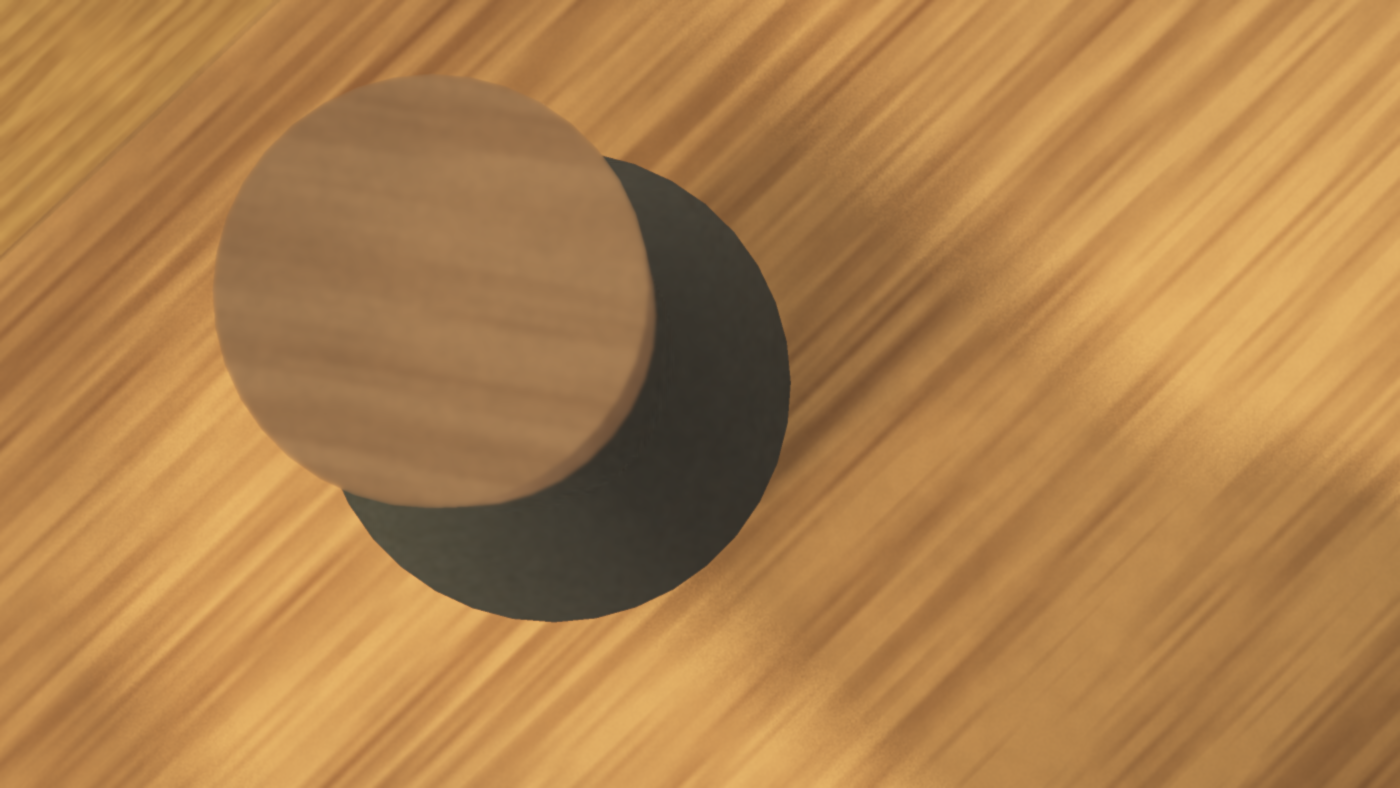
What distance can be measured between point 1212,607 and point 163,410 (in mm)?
226

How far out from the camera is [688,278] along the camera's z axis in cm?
17.5

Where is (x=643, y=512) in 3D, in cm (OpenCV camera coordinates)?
(-0.6, 1.3, 17.5)

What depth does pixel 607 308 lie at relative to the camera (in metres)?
0.11

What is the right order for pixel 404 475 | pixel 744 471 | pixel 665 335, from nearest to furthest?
pixel 404 475 → pixel 665 335 → pixel 744 471

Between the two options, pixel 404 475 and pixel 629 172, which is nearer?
pixel 404 475

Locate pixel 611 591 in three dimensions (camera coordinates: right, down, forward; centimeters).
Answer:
(-1.1, 2.4, 19.3)

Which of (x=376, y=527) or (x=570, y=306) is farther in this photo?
(x=376, y=527)

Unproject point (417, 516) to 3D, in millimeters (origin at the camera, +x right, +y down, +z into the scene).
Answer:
(-31, 13, 176)

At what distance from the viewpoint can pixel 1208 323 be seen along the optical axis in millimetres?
342

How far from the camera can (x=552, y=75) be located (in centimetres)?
34.6

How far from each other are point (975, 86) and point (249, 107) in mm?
157

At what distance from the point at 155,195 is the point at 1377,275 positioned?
262mm

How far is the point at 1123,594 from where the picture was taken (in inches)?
13.33

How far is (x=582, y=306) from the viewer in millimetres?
110

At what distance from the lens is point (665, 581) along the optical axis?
19.7 centimetres

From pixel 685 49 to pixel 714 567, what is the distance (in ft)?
0.37

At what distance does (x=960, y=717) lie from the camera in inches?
13.27

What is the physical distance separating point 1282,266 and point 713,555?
0.637 ft

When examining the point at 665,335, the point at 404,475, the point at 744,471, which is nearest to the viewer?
the point at 404,475

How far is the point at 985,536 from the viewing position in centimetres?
34.0

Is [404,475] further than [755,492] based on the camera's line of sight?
No

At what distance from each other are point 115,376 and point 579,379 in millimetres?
259
